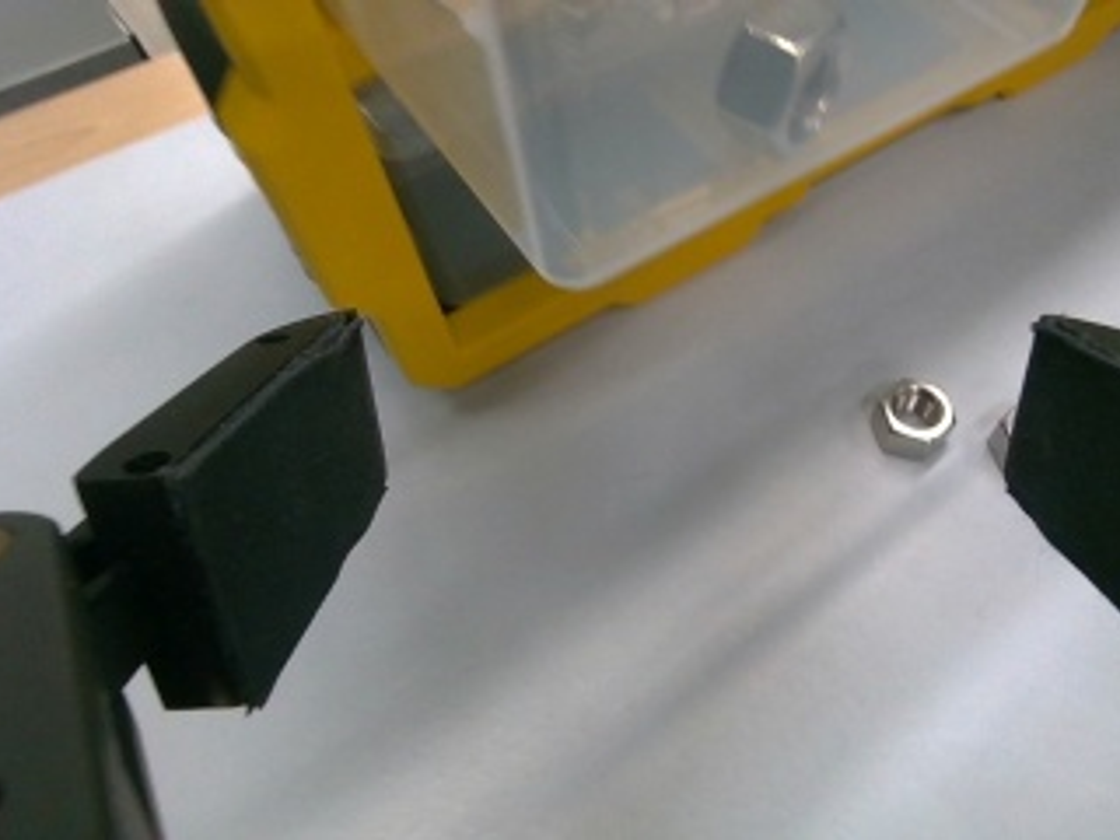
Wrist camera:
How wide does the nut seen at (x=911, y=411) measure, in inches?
0.9 in

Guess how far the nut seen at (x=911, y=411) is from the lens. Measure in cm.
23.2 cm

